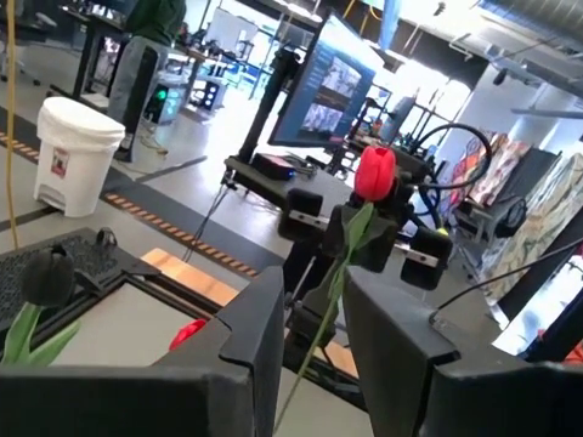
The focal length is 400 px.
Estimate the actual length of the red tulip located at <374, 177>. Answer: 4.7 cm
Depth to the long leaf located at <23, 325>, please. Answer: 29.1 cm
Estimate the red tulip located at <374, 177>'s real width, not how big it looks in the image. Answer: 3.2 cm
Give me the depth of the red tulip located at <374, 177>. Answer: 33.7 cm
